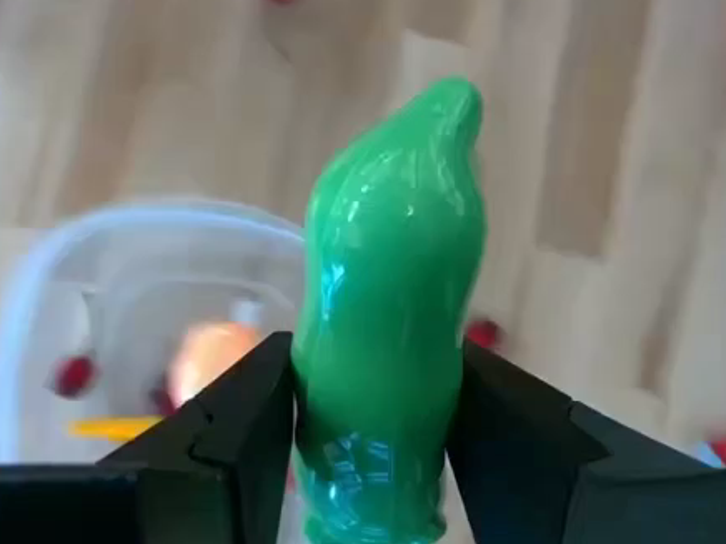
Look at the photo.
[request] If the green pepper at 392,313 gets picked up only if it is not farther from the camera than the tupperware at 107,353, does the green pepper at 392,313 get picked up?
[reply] Yes
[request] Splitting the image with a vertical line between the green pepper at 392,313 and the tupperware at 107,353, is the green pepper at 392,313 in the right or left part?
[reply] Right
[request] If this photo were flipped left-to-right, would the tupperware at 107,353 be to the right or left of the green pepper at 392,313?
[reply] Right
